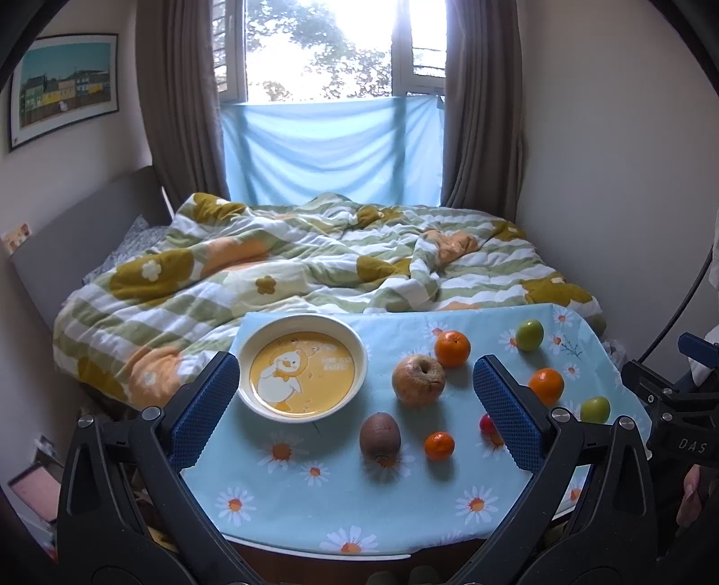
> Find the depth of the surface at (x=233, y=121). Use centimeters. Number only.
133.2
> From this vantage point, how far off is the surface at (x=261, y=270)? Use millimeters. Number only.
869
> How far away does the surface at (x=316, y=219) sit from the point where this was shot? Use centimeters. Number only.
118.3
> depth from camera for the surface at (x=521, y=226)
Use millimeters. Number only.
1342
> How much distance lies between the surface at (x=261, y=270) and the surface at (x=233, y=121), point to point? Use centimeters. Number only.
108.5
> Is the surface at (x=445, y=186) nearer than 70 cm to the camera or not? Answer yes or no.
no
